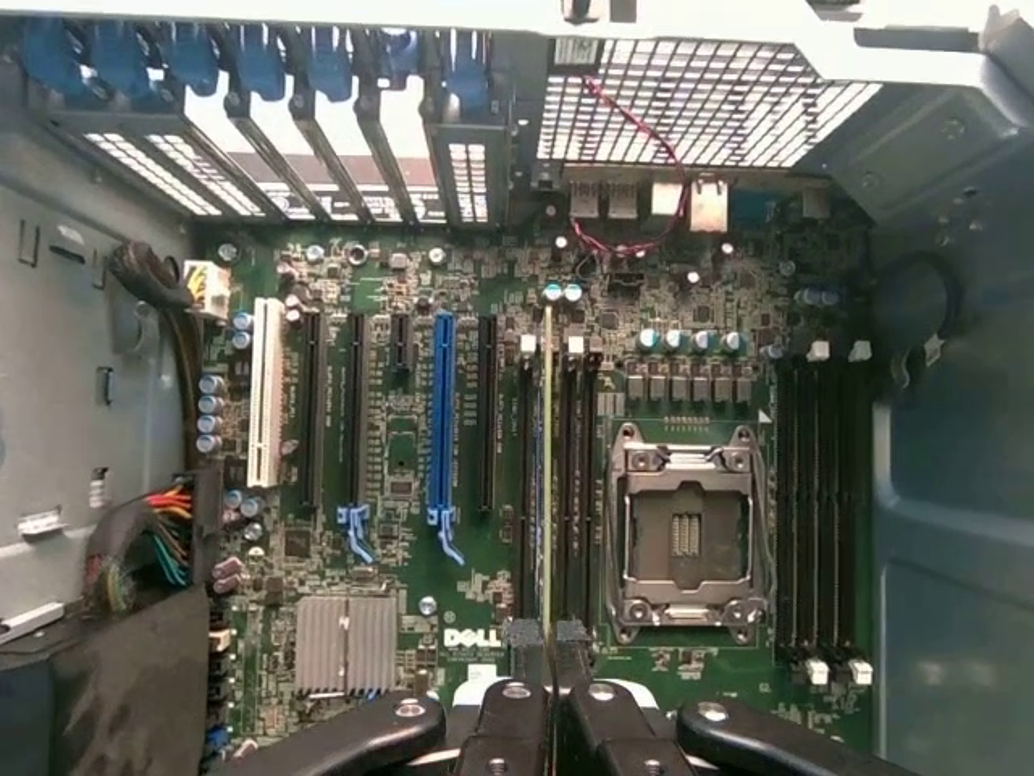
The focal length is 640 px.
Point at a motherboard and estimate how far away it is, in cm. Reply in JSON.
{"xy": [475, 435], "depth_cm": 30.3}
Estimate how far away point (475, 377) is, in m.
0.305
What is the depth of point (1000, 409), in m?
0.235
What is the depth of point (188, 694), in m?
0.255
